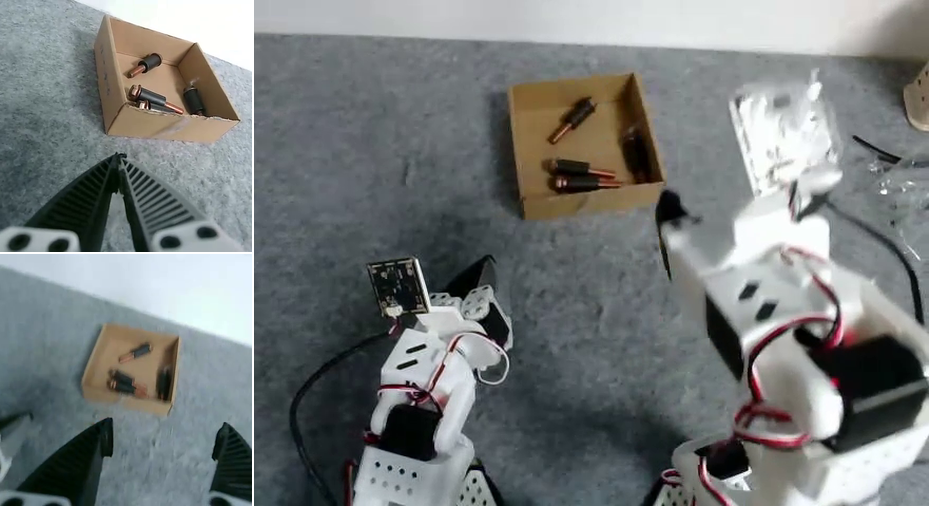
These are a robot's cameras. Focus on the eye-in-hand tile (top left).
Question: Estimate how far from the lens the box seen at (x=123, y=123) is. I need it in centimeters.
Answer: 23.1 centimeters

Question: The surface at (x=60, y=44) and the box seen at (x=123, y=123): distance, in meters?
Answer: 0.152 meters

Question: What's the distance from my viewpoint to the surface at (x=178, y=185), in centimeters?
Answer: 24.2 centimeters

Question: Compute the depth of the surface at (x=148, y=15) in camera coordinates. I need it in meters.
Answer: 0.414 meters

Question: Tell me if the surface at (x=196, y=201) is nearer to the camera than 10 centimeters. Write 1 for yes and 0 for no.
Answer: 0

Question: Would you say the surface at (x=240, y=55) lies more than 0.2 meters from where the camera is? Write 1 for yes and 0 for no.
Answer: 1

